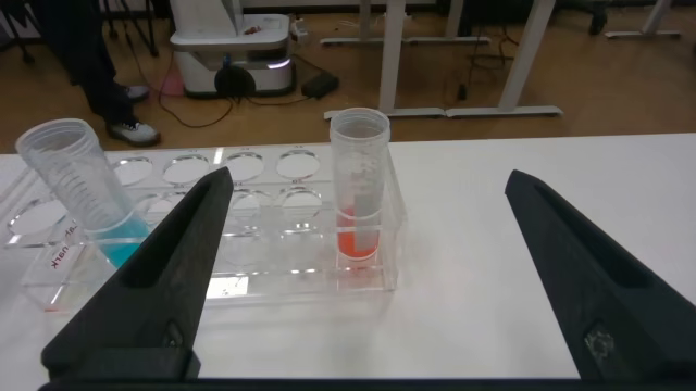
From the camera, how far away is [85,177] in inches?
6.74

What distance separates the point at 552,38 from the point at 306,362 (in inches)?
118.76

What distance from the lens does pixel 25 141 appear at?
15.8 centimetres

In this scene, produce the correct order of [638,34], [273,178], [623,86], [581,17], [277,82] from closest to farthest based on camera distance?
[273,178]
[277,82]
[623,86]
[638,34]
[581,17]

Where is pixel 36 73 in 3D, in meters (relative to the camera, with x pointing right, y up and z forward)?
(-1.825, 0.725, 2.077)

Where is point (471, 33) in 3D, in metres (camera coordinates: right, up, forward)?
(0.938, 1.173, 2.534)

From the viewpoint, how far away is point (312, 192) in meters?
0.272

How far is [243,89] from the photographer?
1.816 meters

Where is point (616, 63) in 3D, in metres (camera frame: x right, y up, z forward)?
(1.734, 0.830, 2.201)

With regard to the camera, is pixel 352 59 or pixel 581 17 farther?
pixel 581 17

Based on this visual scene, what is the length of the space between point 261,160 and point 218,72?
1.606m

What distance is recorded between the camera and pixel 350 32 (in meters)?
2.590

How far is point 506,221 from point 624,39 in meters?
3.116

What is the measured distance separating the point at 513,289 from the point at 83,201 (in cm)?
26.6

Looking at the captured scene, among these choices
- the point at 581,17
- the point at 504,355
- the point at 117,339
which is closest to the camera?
the point at 117,339

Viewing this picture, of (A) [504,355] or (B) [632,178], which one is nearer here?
(A) [504,355]

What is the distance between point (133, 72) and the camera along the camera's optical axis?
207.2 cm

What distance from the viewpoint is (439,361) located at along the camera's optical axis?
207 mm

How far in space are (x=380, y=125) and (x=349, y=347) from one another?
0.437 feet

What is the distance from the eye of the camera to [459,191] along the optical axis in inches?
12.27

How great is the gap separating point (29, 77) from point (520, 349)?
2763 mm

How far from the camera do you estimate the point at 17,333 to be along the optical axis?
0.215 meters

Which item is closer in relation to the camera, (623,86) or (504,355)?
(504,355)
